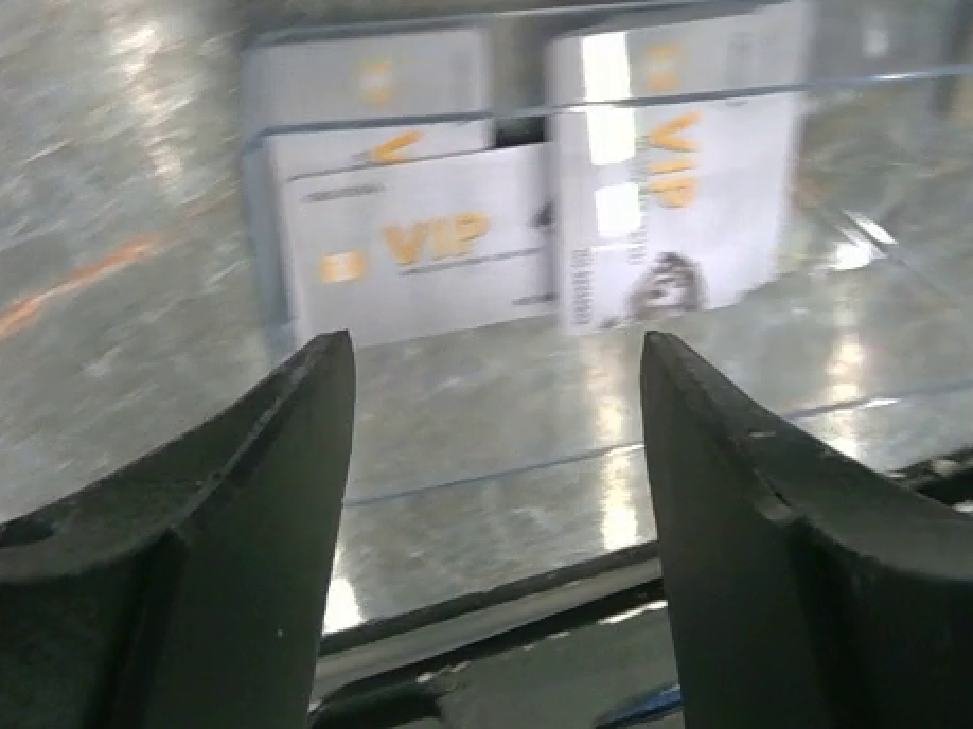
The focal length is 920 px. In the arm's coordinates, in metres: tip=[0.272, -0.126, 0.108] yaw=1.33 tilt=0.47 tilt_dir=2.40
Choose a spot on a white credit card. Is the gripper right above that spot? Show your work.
White credit card: at (416, 259)
Going straight down, the gripper lands at: (408, 136)
Error right in the picture: about 0.000 m
Error up in the picture: about -0.035 m
Picture right, in the arm's axes = (cos(yaw), sin(yaw)) = (cos(1.33), sin(1.33)) = (0.238, 0.971)
Picture up, in the arm's axes = (-sin(yaw), cos(yaw)) = (-0.971, 0.238)
Move = error right * picture right + error up * picture up = 0.000 * (0.238, 0.971) + (-0.035) * (-0.971, 0.238) = (0.034, -0.008) m
Goal = tip + move = (0.272, -0.126) + (0.034, -0.008) = (0.306, -0.134) m
Distance to move = sqrt(0.034^2 + (-0.008)^2) = 0.035 m
Lined up (within 0.02 m)? 0.035 >= 0.02, so no
